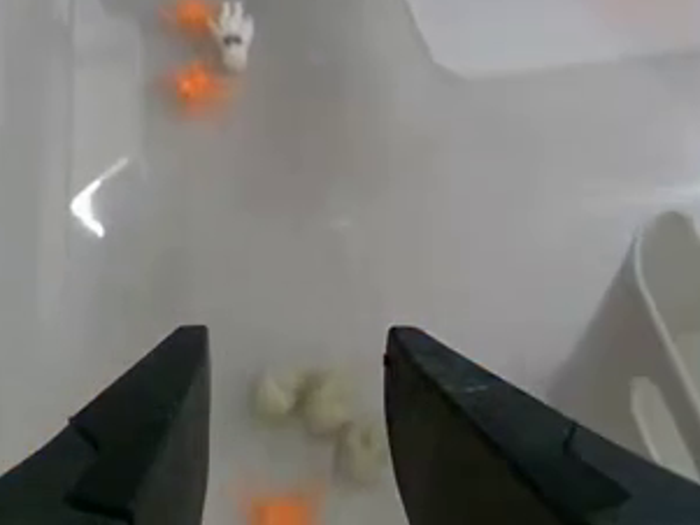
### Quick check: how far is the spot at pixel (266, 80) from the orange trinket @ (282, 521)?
188 mm

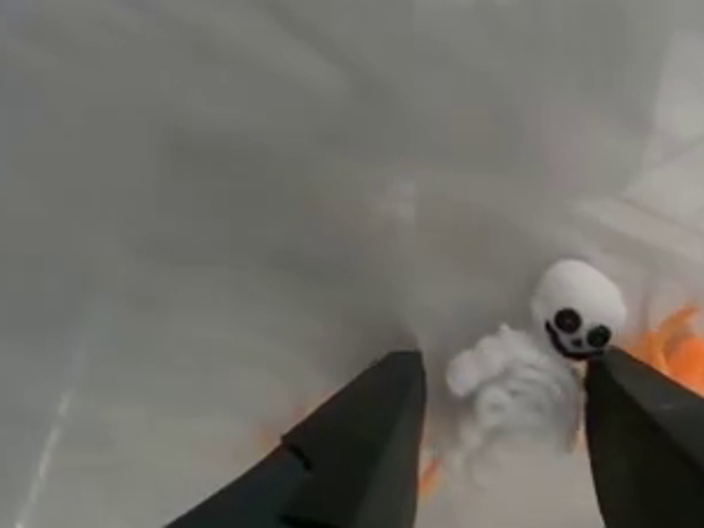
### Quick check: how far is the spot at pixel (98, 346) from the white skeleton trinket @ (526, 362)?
56 mm

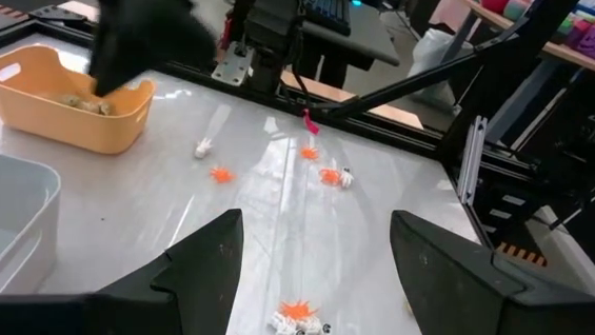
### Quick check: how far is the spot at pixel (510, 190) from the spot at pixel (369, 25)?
633 mm

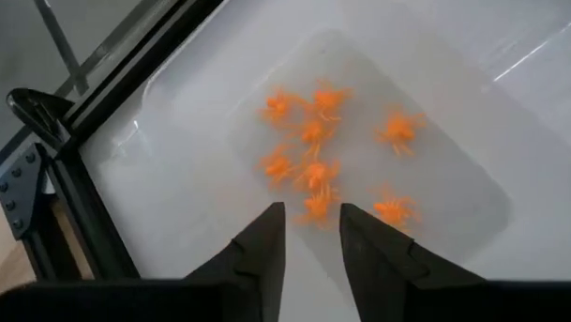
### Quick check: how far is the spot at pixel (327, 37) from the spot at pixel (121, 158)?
189 mm

